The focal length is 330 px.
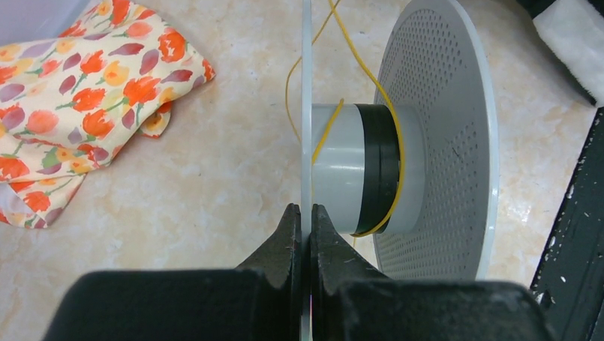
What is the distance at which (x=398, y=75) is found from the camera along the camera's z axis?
0.639 ft

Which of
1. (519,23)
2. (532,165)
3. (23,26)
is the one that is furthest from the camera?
(23,26)

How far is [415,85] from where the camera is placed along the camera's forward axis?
17.3 cm

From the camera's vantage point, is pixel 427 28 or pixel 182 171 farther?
pixel 182 171

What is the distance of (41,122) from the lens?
1.191ft

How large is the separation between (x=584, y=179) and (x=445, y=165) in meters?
0.343

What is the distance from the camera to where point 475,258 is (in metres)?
0.114

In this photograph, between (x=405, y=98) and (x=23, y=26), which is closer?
(x=405, y=98)

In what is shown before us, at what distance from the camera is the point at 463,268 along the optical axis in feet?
0.401

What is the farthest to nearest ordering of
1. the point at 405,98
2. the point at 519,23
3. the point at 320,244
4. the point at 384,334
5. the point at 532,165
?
the point at 519,23 → the point at 532,165 → the point at 405,98 → the point at 320,244 → the point at 384,334

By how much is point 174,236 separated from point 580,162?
19.38 inches

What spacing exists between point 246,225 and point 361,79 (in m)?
0.237

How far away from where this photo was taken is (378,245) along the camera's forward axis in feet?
0.740

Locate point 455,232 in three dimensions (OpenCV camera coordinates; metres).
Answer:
(0.063, 0.025, 0.131)

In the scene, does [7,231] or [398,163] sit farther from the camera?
[7,231]

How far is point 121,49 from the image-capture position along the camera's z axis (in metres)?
0.390

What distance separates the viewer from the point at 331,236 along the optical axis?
0.105 meters

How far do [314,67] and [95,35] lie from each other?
0.889 feet

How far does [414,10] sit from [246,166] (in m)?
0.283

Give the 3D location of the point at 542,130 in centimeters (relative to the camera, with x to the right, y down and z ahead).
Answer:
(29.1, -4.8, 38.3)

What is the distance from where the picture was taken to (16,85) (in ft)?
1.212

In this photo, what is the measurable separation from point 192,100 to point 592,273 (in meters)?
0.513

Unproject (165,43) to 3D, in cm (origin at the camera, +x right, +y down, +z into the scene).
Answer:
(-16.9, -15.8, 40.3)
